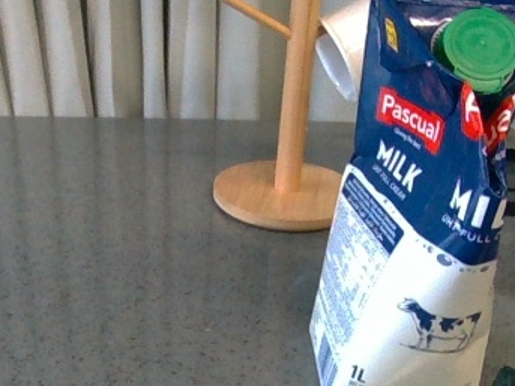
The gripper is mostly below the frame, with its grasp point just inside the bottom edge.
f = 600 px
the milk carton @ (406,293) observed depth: 25.1 centimeters
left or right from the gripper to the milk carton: Right
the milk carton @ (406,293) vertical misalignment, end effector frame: Down by 7.1 centimeters
